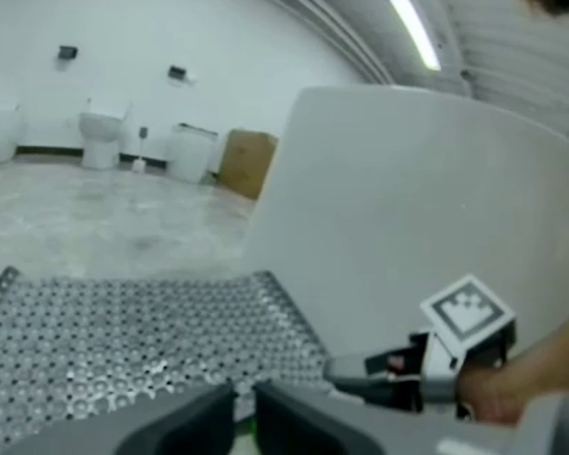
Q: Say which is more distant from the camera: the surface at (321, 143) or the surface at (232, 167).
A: The surface at (232, 167).
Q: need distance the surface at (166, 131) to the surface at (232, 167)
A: Approx. 0.86 m.
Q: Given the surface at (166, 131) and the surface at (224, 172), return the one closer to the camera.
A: The surface at (166, 131).
